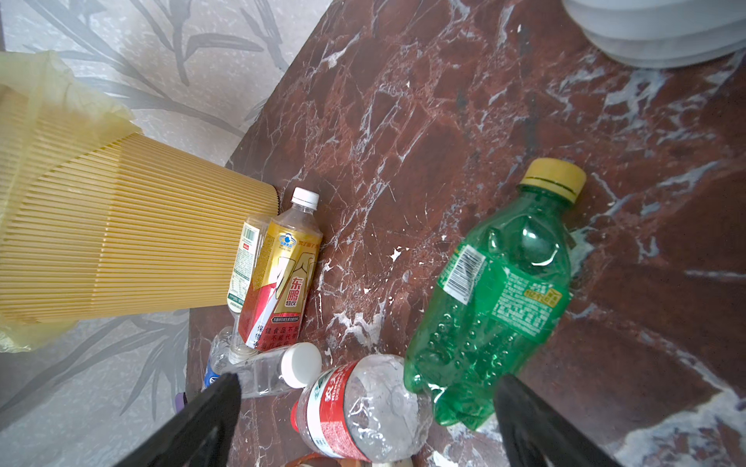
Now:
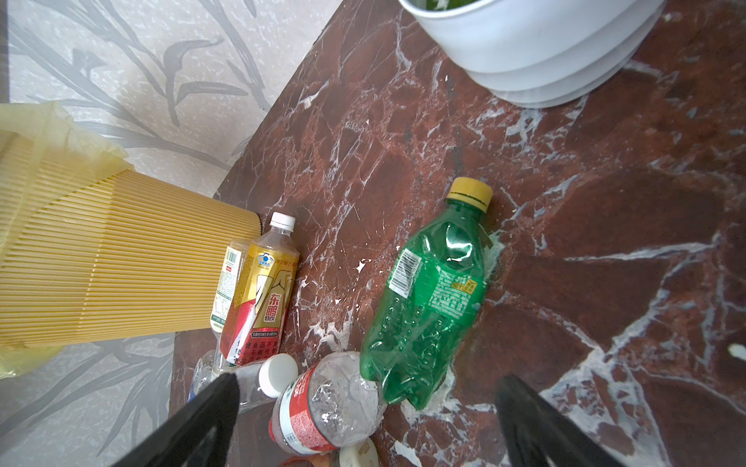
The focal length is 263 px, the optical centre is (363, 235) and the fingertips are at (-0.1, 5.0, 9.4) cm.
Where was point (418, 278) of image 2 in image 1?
[481, 281]
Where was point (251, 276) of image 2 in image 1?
[272, 258]
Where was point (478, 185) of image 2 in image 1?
[569, 169]
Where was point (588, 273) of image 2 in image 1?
[722, 294]
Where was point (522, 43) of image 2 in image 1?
out of view
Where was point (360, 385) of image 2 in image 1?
[403, 397]
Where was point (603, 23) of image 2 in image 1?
out of view
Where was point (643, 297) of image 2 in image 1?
out of view
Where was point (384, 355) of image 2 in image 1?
[437, 370]
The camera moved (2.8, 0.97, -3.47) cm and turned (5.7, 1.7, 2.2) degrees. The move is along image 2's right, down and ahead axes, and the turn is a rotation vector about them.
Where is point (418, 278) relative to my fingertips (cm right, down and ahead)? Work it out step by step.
Match in image 1: (481, 281)
Lens distortion: small
Corrected for the turn = (481, 281) rotated by (-5.7, -1.7, -2.2) degrees = (476, 303)
Parallax in x = 476 - 418 = 58 px
Pixels from centre = 476 - 363 = 113 px
Depth = (focal length × move right - pixels from centre × move ahead) / parallax = (263 × 2.8 - 113 × (-3.47)) / 58 = (736.4 - (-392.11)) / 58 = 1128.51 / 58 = 19.5 cm
Right of the camera ≈ 4.1 cm
Down from the camera ≈ 3.0 cm
Offset = (right, down, depth) - fingertips = (4.1, 3.0, 19.5) - (-0.1, 5.0, 9.4) = (4.2, -2.0, 10.1) cm
If I closed now, would that point be between the fingertips? no
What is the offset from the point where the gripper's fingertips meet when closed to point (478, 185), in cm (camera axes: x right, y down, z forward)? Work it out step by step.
Match in image 1: (569, 169)
Lens distortion: small
Corrected for the turn = (569, 169) rotated by (-5.7, -1.7, -2.2) degrees = (551, 190)
Parallax in x = 551 - 478 = 73 px
Pixels from centre = 551 - 363 = 188 px
Depth = (focal length × move right - pixels from centre × move ahead) / parallax = (263 × 2.8 - 188 × (-3.47)) / 73 = (736.4 - (-652.36)) / 73 = 1388.76 / 73 = 19.0 cm
Right of the camera ≈ 8.3 cm
Down from the camera ≈ -3.4 cm
Offset = (right, down, depth) - fingertips = (8.3, -3.4, 19.0) - (-0.1, 5.0, 9.4) = (8.4, -8.4, 9.6) cm
If I closed now, would that point be between the fingertips? no
